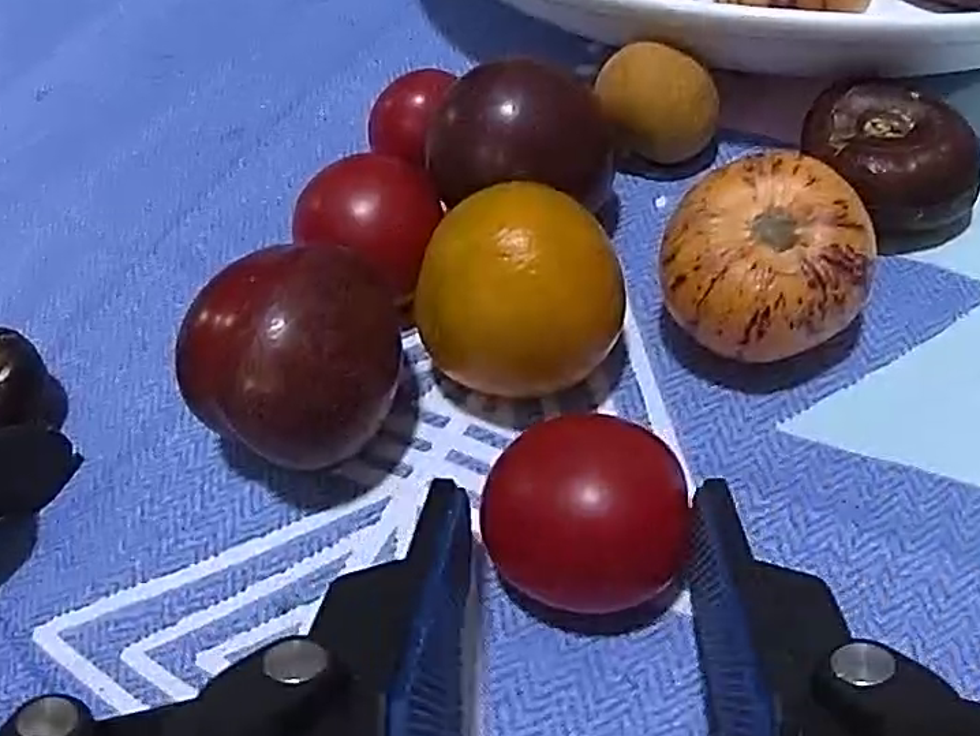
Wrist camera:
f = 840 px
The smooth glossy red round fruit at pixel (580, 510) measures 0.031 meters across.
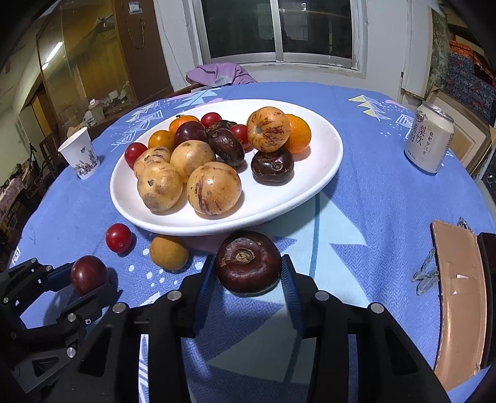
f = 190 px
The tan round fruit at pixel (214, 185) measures 0.041 meters across.
